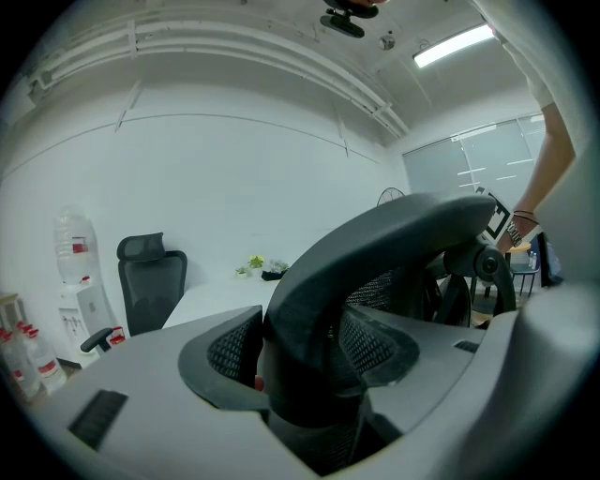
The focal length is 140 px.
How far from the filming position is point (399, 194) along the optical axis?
1.430 meters

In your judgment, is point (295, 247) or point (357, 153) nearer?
point (295, 247)

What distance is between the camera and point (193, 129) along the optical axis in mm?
920

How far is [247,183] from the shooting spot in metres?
1.168

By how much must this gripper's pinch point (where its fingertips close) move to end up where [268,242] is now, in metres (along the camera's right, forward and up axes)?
(-0.292, 1.127, 0.008)

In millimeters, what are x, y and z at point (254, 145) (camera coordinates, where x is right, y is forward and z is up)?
(-448, 1207, 890)

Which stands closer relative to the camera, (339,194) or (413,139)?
(339,194)

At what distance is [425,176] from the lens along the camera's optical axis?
2.054 meters

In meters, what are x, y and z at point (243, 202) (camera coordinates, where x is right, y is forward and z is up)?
(-0.488, 1.142, 0.300)

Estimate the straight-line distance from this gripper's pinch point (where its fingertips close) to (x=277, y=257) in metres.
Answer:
1.187

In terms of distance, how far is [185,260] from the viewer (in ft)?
2.615

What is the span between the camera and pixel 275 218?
50.37 inches

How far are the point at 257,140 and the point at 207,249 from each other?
3.712ft

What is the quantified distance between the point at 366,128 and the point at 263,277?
10.623 feet

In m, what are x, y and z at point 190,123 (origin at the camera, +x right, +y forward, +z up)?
(-1.015, 0.902, 1.055)

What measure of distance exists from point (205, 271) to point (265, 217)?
0.666 m

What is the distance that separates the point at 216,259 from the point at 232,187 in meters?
0.603

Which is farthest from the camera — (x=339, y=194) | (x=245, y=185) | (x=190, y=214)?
(x=339, y=194)

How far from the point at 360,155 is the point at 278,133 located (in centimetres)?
143.4

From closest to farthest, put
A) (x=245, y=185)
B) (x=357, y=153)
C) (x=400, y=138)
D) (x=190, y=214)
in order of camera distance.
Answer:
(x=190, y=214), (x=245, y=185), (x=357, y=153), (x=400, y=138)

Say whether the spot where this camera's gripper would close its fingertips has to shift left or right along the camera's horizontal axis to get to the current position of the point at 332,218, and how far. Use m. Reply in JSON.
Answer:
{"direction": "right", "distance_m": 0.362}

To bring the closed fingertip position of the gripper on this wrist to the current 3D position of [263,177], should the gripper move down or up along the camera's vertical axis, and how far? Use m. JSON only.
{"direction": "up", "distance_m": 0.609}

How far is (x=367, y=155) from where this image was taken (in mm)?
2168

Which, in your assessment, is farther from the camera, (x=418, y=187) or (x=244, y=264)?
(x=418, y=187)

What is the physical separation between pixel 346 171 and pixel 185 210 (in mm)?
1917

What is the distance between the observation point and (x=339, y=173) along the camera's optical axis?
1754mm

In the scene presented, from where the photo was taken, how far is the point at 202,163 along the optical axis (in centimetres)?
97.8
